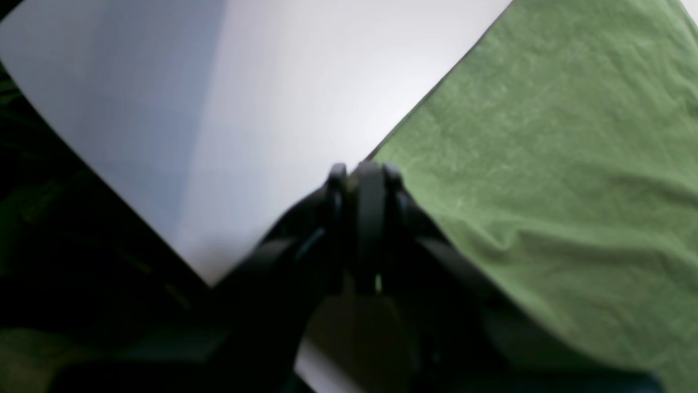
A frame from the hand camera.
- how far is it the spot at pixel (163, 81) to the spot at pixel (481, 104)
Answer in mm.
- 225 mm.
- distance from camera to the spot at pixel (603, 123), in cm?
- 26 cm.
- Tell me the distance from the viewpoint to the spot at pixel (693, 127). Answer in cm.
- 27 cm.
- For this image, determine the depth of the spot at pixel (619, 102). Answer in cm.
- 26 cm.
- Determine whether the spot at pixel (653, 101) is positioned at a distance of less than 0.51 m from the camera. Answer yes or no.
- Yes.
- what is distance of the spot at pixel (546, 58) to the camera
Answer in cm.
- 26 cm.
